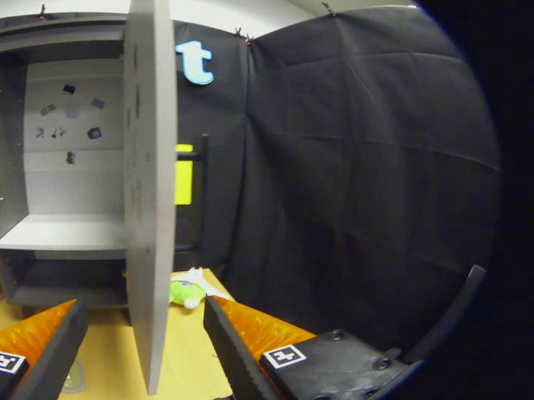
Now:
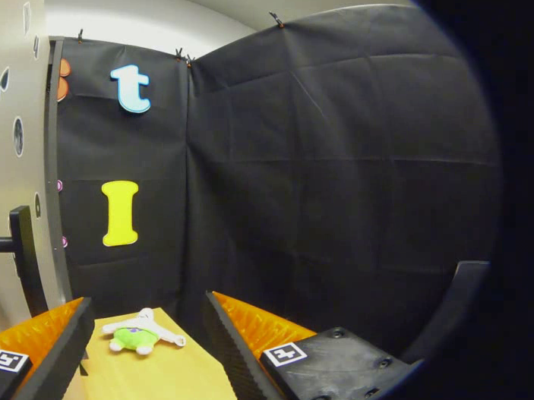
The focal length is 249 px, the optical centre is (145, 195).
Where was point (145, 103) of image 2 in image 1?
[208, 76]
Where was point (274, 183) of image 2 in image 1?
[325, 159]
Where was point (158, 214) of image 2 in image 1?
[217, 178]
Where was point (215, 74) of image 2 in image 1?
[274, 53]
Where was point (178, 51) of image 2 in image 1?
[238, 31]
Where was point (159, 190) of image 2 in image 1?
[220, 156]
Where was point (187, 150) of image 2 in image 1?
[246, 121]
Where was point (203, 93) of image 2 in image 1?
[262, 70]
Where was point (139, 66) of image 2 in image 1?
[202, 42]
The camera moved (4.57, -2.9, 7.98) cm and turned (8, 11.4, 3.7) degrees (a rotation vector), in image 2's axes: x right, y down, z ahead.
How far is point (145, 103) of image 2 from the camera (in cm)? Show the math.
In image 1: (208, 76)
Lens distortion: too large to triangulate
Depth: about 99.8 cm
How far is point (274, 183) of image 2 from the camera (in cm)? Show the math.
In image 1: (325, 159)
Lens distortion: too large to triangulate
Depth: about 74.2 cm
